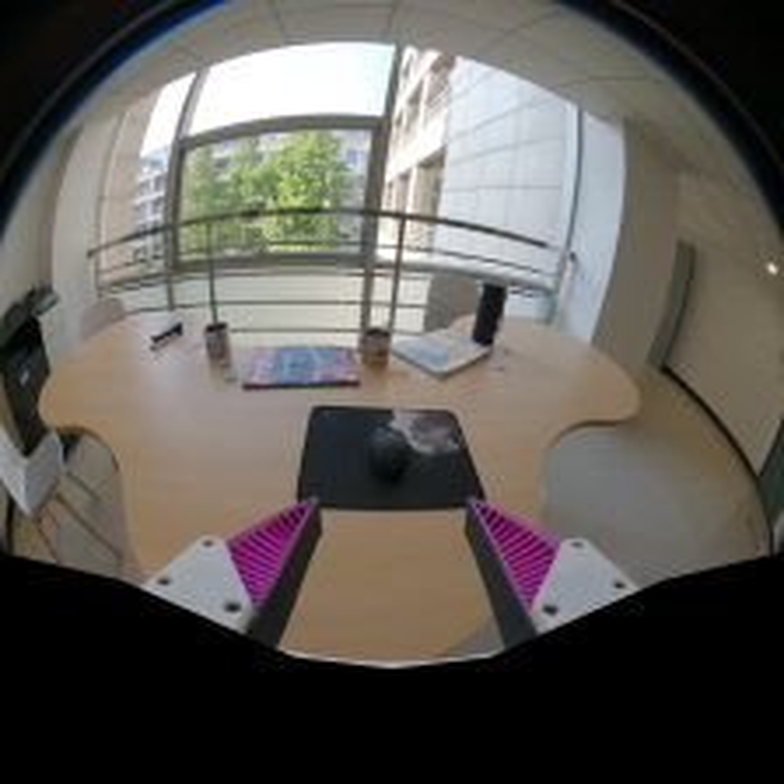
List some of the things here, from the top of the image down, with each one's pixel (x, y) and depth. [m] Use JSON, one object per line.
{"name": "white chair", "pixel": [449, 295], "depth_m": 1.673}
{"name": "black cylindrical bottle", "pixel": [491, 299], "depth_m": 0.926}
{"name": "mug", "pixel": [215, 337], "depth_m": 0.702}
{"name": "mug", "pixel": [376, 341], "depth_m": 0.752}
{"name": "open book", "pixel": [446, 351], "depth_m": 0.888}
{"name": "red and blue magazine", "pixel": [271, 365], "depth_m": 0.728}
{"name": "black computer mouse", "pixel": [386, 449], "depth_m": 0.483}
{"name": "black mouse pad", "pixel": [334, 470], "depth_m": 0.479}

